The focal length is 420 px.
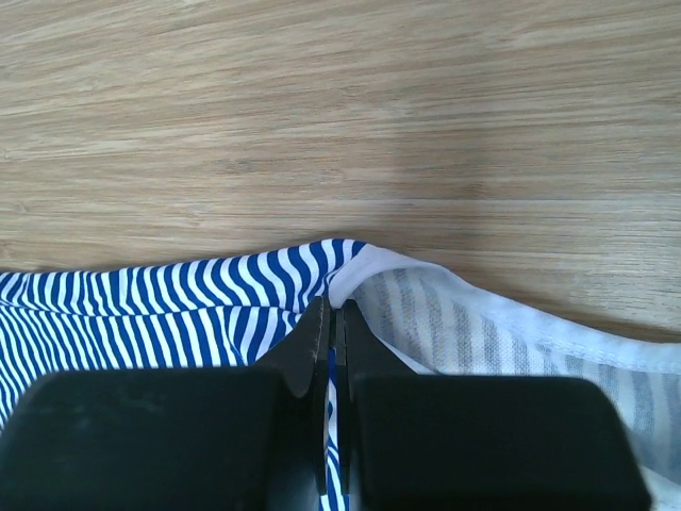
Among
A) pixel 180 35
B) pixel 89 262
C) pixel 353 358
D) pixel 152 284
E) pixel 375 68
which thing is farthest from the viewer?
pixel 89 262

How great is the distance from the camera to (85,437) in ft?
0.102

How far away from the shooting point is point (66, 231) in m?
0.218

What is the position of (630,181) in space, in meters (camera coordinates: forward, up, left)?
(0.119, 0.021, -0.083)

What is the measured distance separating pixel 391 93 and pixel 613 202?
0.076 meters

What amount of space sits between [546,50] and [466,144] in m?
0.033

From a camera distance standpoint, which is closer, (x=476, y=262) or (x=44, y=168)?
(x=476, y=262)

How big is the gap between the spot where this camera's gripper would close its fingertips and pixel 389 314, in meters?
0.021

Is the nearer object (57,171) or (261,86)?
(261,86)

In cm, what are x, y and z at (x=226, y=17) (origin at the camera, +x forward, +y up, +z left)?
(15.3, 8.8, 4.3)

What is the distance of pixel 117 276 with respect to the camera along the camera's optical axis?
205 mm

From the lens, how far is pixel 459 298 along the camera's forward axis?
0.144m

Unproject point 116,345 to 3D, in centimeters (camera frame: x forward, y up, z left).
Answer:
(21.8, -4.8, 11.9)

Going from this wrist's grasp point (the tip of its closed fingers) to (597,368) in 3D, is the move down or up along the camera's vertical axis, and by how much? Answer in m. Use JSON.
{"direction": "down", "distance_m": 0.018}

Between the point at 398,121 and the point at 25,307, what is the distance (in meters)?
0.234

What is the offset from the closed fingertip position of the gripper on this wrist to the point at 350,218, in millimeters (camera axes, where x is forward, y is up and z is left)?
(6, 31, -6)

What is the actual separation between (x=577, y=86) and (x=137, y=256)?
7.62 inches

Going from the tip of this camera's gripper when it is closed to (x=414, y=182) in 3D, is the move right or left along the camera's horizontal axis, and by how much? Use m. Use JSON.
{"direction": "right", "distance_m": 0.028}

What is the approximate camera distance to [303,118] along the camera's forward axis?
152mm

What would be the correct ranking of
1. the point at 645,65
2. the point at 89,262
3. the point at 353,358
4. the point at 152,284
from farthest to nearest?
1. the point at 89,262
2. the point at 152,284
3. the point at 645,65
4. the point at 353,358

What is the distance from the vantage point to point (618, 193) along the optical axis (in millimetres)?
121

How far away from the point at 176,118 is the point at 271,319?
9.3 cm

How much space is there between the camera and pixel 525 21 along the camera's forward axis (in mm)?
119

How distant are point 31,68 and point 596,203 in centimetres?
24.7

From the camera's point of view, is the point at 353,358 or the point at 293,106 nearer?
the point at 353,358

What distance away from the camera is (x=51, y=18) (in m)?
0.184

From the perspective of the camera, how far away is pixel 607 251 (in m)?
0.126
